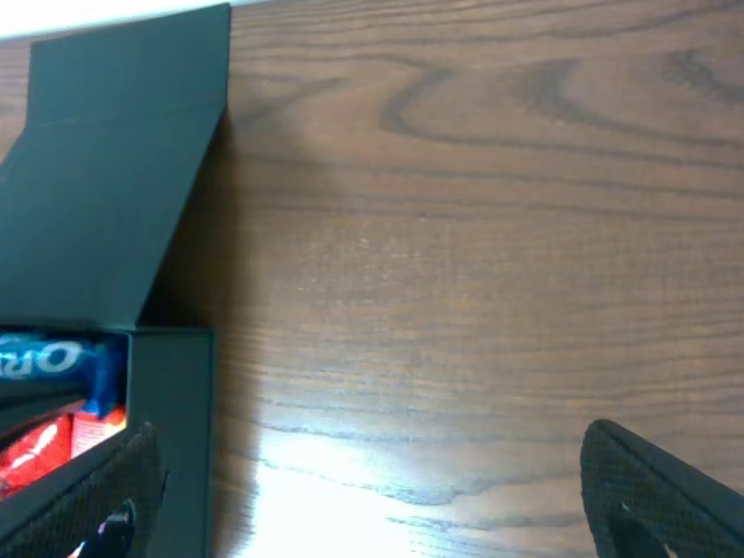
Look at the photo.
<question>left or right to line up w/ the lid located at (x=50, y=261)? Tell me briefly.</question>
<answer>It's left for the lid located at (x=50, y=261).</answer>
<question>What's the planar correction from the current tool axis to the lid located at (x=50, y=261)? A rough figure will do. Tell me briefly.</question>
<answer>Go 21 cm left and 6 cm down.</answer>
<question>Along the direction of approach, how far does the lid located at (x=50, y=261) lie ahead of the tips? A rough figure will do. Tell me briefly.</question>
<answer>Around 23 cm forward.</answer>
